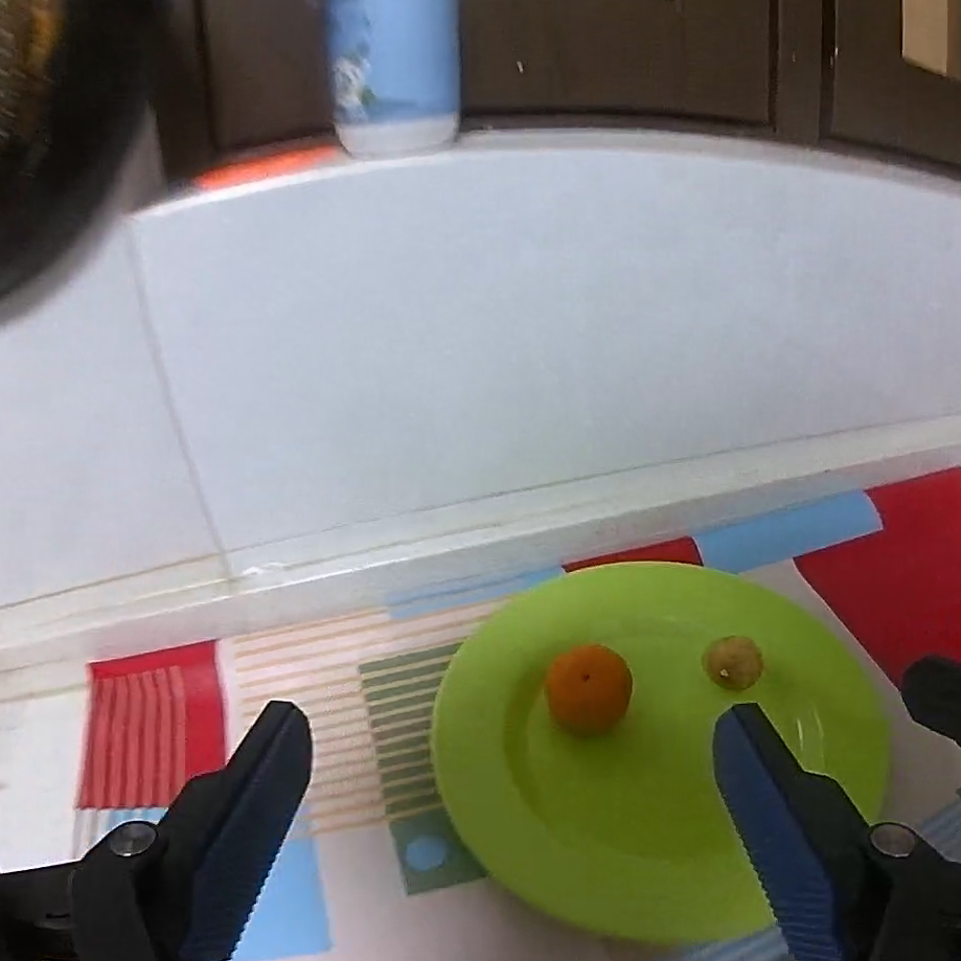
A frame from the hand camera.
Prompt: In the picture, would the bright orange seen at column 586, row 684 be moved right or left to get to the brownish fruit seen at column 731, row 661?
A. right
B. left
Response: A

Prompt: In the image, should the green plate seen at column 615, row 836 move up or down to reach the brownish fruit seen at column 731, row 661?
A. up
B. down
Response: A

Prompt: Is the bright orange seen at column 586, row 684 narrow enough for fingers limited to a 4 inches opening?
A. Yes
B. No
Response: A

